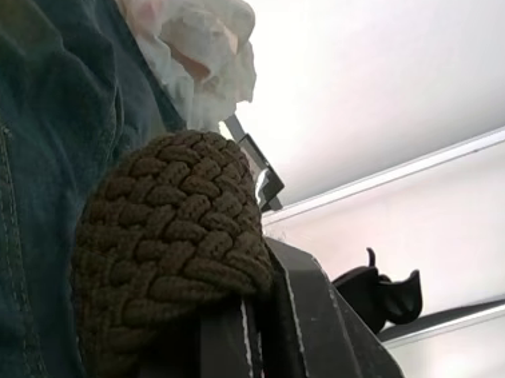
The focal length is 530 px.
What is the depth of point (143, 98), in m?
0.466
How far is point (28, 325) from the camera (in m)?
0.190
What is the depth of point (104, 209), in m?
0.082
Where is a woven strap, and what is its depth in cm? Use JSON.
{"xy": [170, 239], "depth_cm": 7.5}
